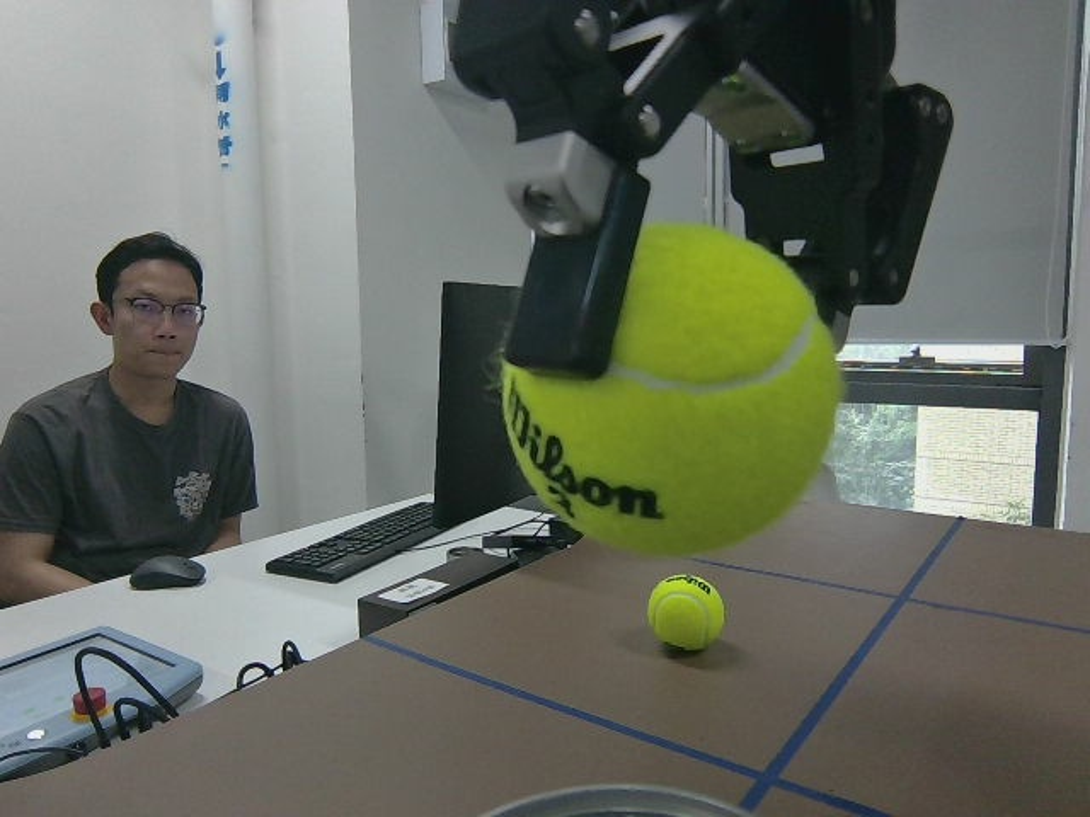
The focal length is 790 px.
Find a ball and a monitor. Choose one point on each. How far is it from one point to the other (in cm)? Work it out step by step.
Ball: pixel (671, 455), depth ≈ 20.3 cm
Monitor: pixel (479, 477), depth ≈ 108.0 cm
Difference in the image plane ≈ 14.5 cm
Depth difference = 108.0 - 20.3 = 87.7 cm
Total distance = sqrt(difference in the image plane^2 + depth difference^2) = sqrt(14.5^2 + 87.7^2) = 88.9 cm
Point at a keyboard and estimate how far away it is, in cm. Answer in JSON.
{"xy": [349, 552], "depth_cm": 128.5}
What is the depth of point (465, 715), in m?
0.608
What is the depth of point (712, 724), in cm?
59.0
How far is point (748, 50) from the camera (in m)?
0.212
